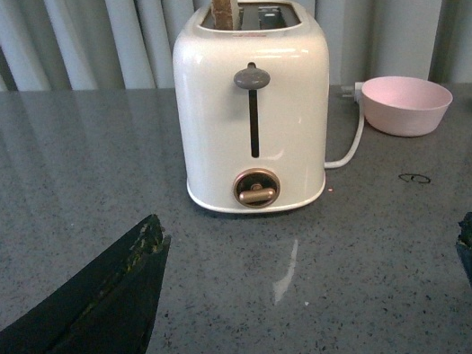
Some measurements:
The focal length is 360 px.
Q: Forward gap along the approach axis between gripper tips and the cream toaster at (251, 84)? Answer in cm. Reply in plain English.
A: Projected onto the approach axis, the distance from the fingertips to the cream toaster at (251, 84) comes to 13.6 centimetres.
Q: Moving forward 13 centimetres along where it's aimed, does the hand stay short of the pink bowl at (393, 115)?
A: Yes
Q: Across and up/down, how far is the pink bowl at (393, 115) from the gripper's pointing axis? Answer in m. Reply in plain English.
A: The sideways and vertical offset from the gripper's axis to the pink bowl at (393, 115) is 0.141 metres to the right and 0.121 metres down.
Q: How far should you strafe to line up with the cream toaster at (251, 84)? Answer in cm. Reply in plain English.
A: Measured sideways from the fingers, the position of the cream toaster at (251, 84) is 2.2 centimetres to the left.
